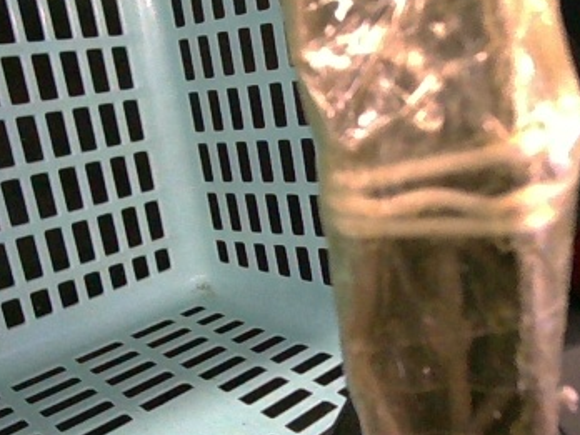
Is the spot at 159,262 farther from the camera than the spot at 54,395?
Yes
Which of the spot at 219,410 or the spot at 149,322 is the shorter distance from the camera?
spot at 219,410
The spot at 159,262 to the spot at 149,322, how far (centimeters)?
3.2
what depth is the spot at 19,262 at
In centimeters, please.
32.0
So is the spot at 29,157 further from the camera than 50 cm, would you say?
No
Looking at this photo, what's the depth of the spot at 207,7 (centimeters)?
30.9
